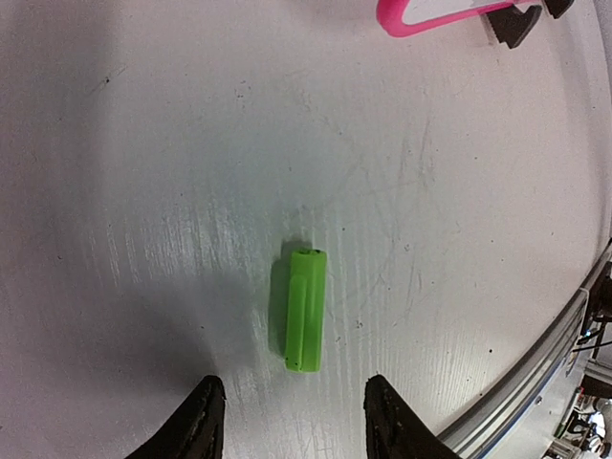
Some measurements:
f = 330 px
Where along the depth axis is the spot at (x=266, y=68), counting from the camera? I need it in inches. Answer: 3.6
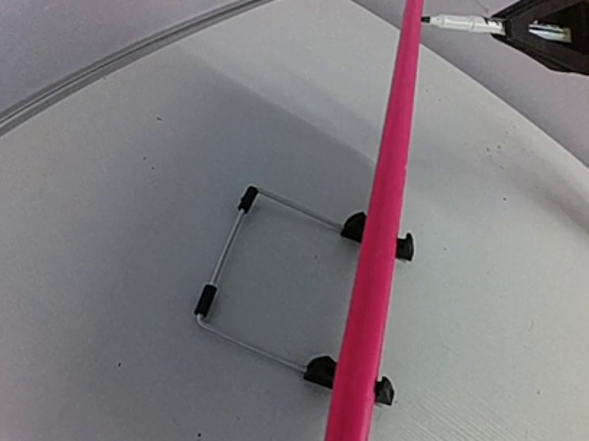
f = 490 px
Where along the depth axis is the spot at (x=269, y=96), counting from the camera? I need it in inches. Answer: 23.4
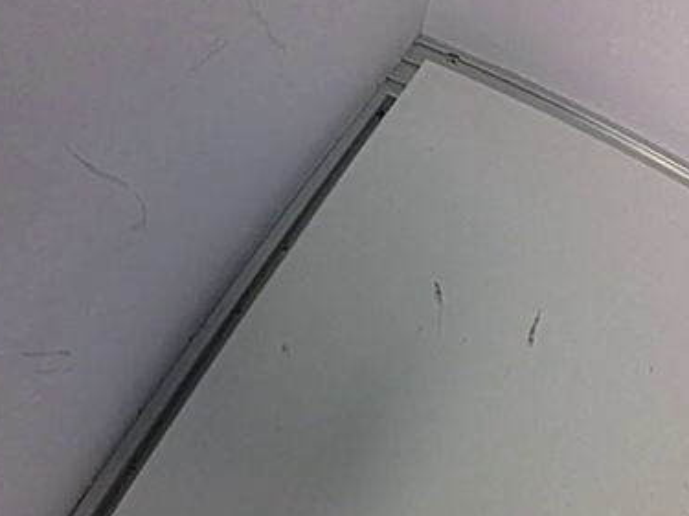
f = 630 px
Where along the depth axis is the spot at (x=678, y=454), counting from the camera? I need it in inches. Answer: 13.0
